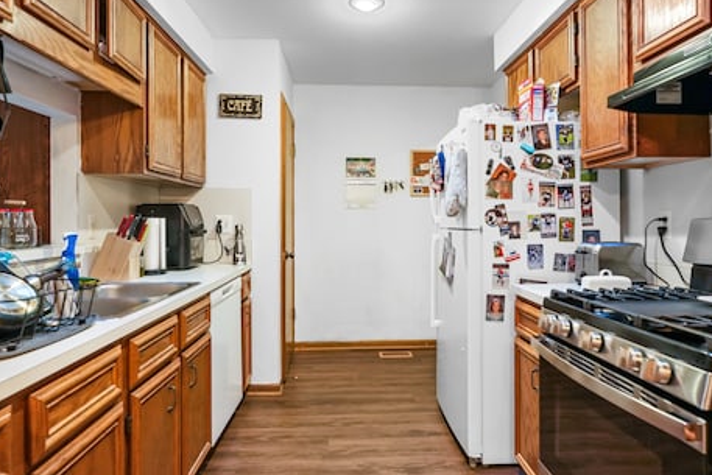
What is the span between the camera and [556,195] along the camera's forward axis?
210cm

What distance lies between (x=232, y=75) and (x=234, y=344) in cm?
175

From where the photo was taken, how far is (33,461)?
0.98m

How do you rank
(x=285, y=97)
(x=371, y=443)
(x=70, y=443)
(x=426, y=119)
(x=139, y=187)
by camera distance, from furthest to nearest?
(x=426, y=119)
(x=285, y=97)
(x=139, y=187)
(x=371, y=443)
(x=70, y=443)

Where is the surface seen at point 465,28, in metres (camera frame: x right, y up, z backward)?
(0.68, 1.31, -2.88)

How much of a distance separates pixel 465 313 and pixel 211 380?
1207mm

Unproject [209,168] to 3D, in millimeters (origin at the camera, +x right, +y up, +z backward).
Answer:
(-980, 465, -3143)

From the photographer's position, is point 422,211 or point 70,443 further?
point 422,211

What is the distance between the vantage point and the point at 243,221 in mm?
3160

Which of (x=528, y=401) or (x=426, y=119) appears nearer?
(x=528, y=401)

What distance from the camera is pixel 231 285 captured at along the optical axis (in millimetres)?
2584

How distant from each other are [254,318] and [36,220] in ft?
4.69

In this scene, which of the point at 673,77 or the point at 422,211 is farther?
the point at 422,211

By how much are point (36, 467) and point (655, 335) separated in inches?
53.8

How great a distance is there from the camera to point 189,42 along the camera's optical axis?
2.59m

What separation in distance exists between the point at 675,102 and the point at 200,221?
98.4 inches

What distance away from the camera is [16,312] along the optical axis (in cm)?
109

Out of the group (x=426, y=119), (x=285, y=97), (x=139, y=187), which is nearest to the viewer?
(x=139, y=187)

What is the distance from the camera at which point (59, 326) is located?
126 cm

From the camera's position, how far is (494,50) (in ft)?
9.99

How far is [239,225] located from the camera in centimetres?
315

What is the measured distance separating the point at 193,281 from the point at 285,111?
164 cm

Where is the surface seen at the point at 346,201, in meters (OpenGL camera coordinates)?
(-0.08, 0.33, -4.20)
